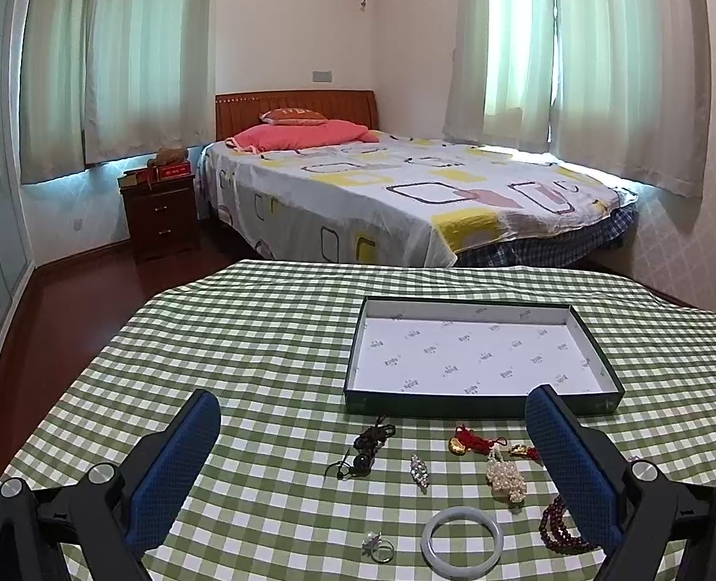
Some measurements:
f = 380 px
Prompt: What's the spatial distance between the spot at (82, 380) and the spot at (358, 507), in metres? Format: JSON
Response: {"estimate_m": 0.417}

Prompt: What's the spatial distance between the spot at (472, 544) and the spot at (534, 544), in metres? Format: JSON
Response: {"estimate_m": 0.056}

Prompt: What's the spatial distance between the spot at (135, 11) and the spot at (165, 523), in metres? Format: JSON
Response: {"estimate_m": 2.722}

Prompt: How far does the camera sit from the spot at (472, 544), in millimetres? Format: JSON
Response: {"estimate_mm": 256}

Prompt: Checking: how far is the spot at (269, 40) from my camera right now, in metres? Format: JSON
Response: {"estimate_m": 2.293}

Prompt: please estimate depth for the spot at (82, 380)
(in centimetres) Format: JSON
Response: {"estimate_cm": 42.4}

